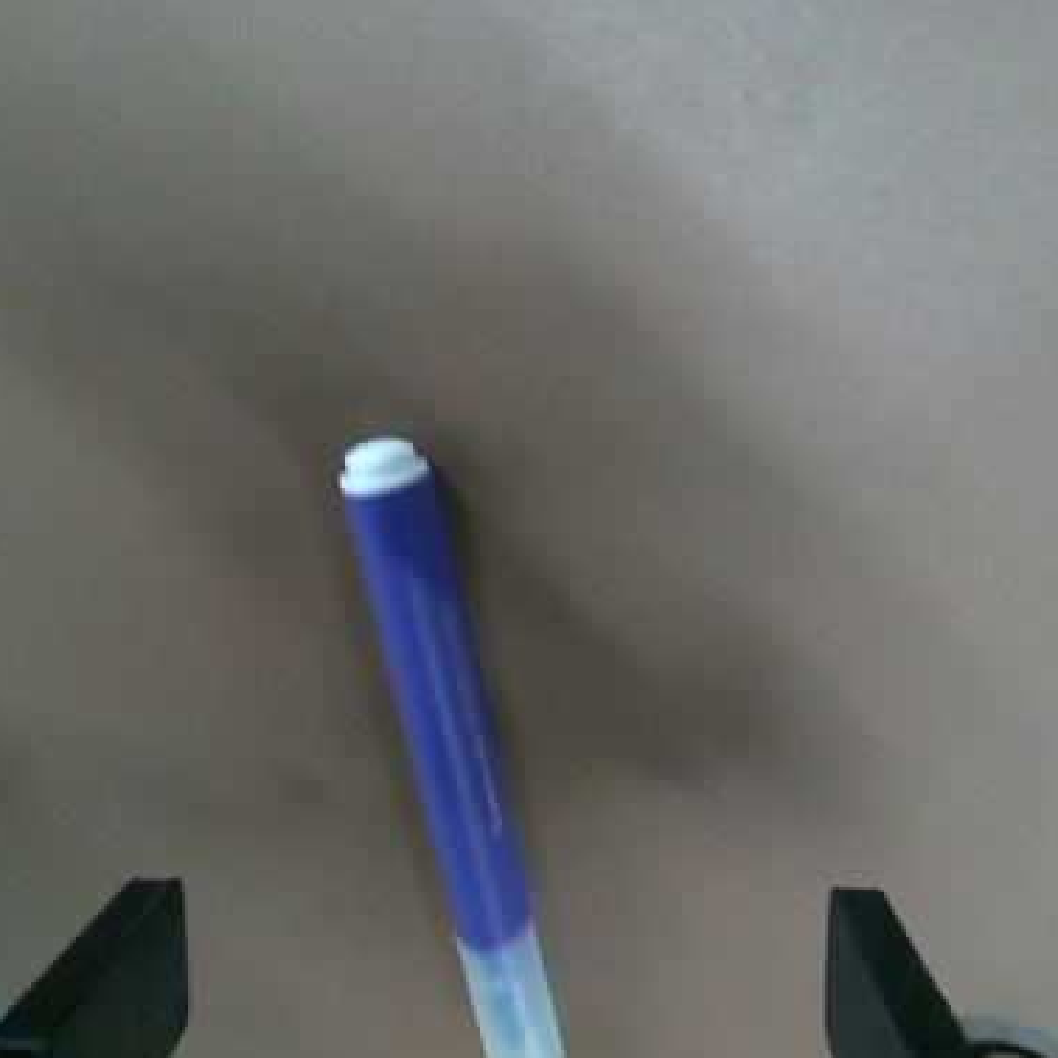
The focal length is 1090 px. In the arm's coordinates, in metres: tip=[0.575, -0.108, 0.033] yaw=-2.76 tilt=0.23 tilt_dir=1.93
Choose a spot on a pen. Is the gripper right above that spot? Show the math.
Pen: at (444, 745)
Going straight down, the gripper lands at: (524, 763)
Offset right in the picture ≈ -0.014 m
Offset up in the picture ≈ 0.007 m
Picture right, in the arm's axes = (cos(yaw), sin(yaw)) = (cos(-2.76), sin(-2.76)) = (-0.928, -0.372)
Picture up, in the arm's axes = (-sin(yaw), cos(yaw)) = (0.372, -0.928)
Move = offset right · picture right + offset up · picture up = -0.014 · (-0.928, -0.372) + 0.007 · (0.372, -0.928) = (0.016, -0.001) m
New position = tip + move = (0.575, -0.108) + (0.016, -0.001) = (0.591, -0.109) m
Length of the move = √(0.016² + (-0.001)²) = 0.016 m
Lined up (within 0.02 m)? 0.016 < 0.02, so yes
